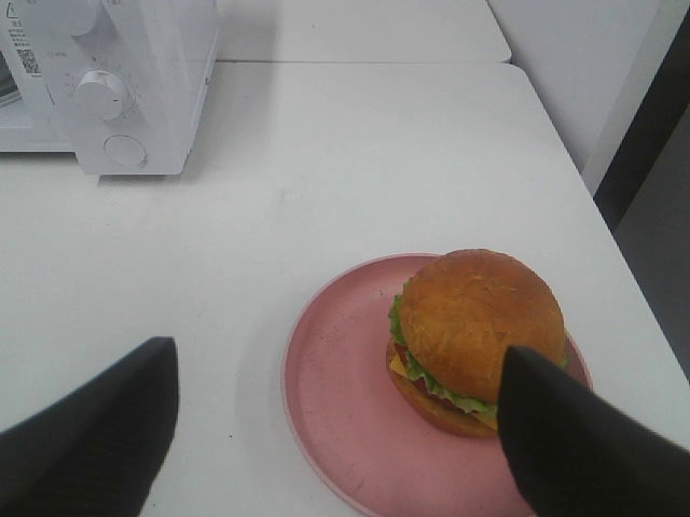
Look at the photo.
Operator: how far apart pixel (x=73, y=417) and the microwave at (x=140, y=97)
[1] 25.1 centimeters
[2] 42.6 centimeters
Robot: 2
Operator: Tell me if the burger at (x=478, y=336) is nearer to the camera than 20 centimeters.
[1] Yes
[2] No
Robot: 2
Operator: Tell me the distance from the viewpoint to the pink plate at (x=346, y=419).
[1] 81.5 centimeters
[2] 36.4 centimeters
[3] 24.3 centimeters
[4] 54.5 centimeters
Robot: 2
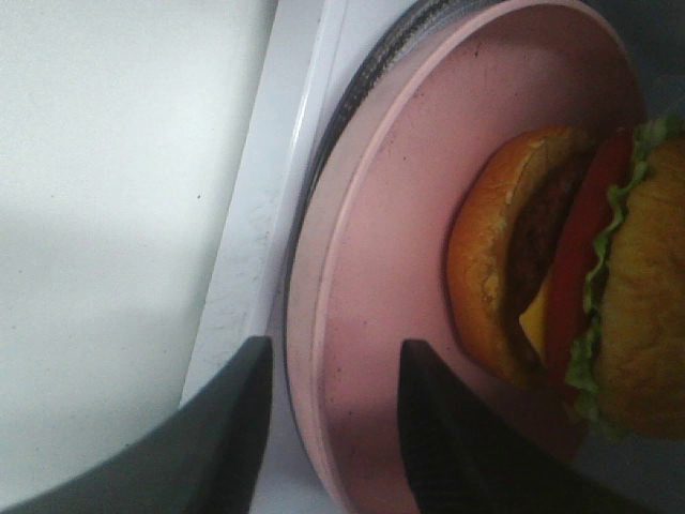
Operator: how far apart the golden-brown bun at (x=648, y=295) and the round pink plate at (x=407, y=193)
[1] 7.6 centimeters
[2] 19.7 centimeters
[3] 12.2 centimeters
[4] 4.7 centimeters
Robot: 1
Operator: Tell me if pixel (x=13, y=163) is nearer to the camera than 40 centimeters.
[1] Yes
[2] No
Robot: 1
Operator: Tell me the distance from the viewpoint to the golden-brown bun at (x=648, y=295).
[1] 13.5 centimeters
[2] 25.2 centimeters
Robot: 1
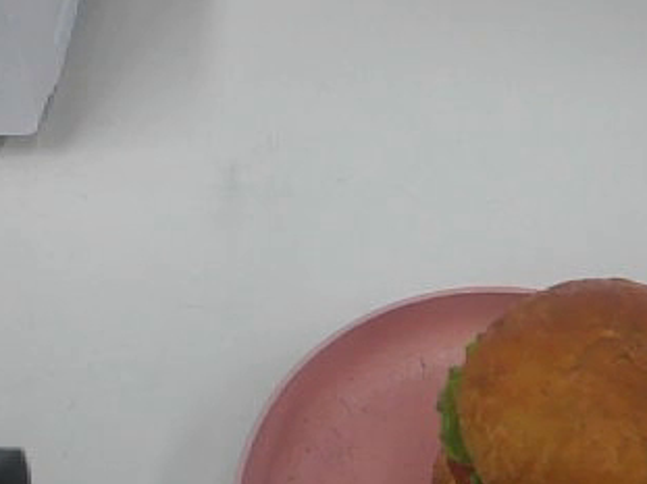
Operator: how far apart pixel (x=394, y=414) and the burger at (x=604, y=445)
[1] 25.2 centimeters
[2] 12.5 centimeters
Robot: 2
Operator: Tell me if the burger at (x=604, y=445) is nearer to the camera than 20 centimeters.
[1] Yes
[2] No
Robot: 2
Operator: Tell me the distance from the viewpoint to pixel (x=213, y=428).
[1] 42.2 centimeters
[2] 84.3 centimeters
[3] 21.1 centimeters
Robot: 1
